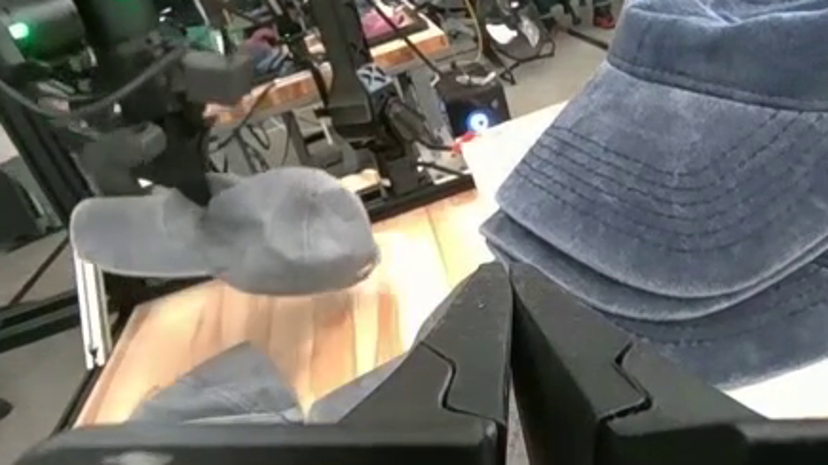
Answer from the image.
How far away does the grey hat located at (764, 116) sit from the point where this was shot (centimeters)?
20.9 centimeters

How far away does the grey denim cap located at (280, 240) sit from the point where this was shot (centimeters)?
54.0 centimeters

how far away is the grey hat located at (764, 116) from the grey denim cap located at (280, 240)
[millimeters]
428 millimeters

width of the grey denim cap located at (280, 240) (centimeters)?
9.1 centimeters

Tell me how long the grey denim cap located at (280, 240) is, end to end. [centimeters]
23.9 centimeters

